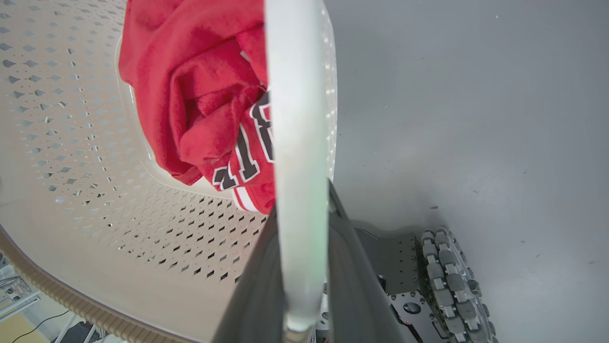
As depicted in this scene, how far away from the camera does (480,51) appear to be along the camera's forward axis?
333 millimetres

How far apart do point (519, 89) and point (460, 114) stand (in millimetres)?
80

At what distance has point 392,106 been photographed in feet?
1.326

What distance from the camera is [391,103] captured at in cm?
40.2

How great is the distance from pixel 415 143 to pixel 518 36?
0.200 metres

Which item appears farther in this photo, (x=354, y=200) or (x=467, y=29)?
(x=354, y=200)

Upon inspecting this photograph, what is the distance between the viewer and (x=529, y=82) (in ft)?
1.061

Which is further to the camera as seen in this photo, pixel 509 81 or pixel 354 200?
pixel 354 200

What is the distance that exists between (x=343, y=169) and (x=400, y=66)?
0.682 feet

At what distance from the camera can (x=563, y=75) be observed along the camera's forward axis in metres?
0.308

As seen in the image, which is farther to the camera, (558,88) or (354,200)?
(354,200)

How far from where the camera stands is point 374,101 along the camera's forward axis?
410mm

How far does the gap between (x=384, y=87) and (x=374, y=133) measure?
0.260 ft

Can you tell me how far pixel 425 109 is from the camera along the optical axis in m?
0.387

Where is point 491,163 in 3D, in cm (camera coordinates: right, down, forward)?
(31.3, -1.1, 38.1)

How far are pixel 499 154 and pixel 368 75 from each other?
24.8 centimetres

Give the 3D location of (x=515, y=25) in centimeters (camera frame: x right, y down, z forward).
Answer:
(29.7, -20.0, 31.0)

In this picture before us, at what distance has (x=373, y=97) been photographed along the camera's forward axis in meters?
0.408

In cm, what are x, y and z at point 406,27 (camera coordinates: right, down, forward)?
(16.1, -21.9, 35.7)

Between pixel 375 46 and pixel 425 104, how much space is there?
4.88 inches

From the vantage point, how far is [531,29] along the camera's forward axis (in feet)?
0.998
